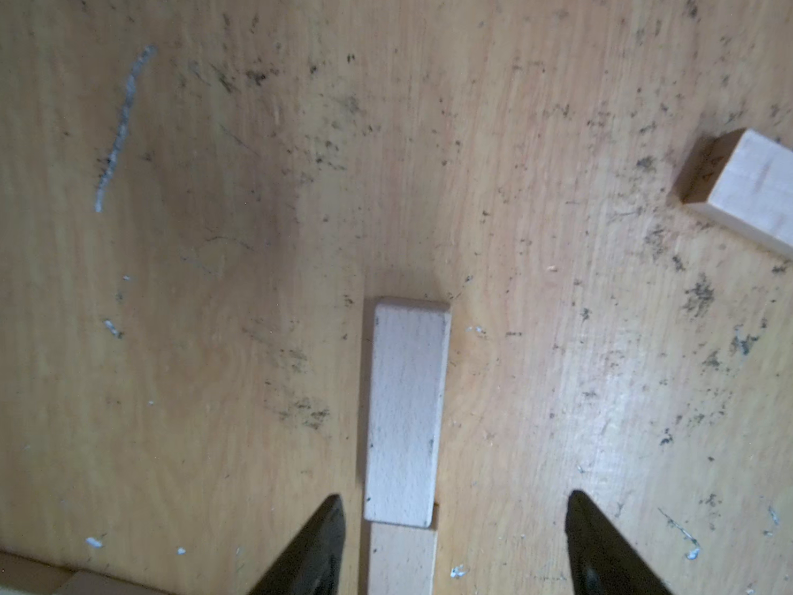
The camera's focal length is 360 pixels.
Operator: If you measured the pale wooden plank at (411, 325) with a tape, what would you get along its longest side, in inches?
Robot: 3.6 in
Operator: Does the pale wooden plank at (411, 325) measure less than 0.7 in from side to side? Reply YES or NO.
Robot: NO
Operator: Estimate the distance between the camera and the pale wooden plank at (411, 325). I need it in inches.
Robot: 5.3 in
